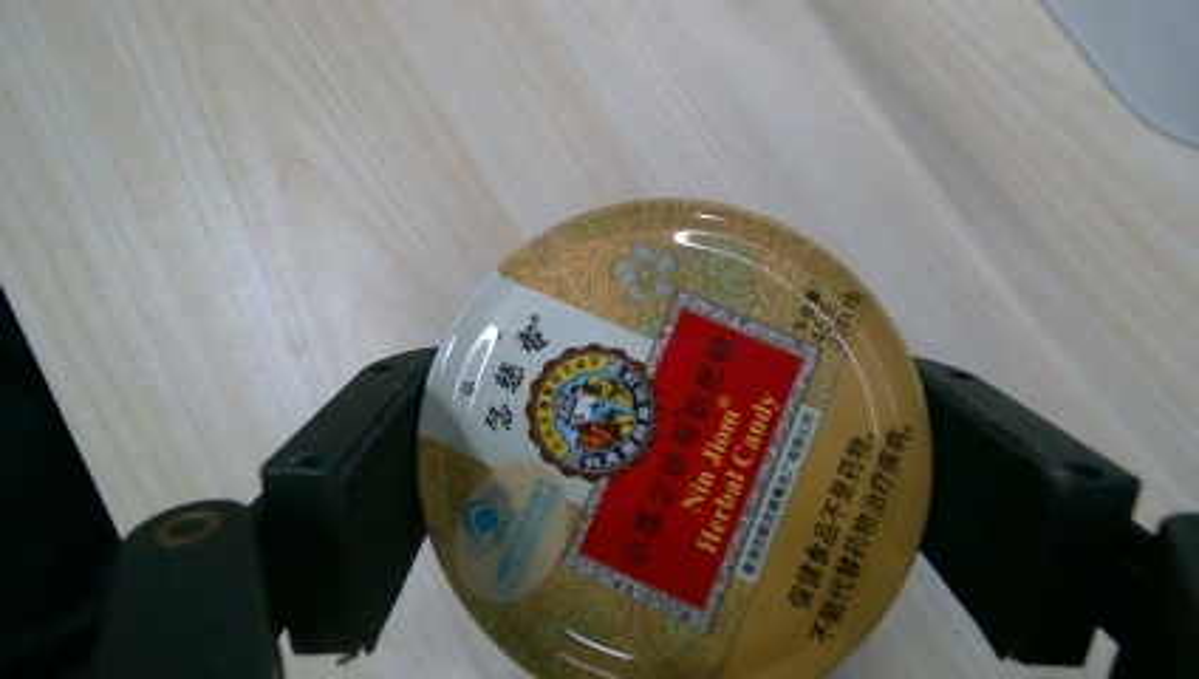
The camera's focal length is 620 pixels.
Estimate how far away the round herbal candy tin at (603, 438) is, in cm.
7.2
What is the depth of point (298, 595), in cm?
6.6
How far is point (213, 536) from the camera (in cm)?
6.0
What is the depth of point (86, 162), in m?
0.141
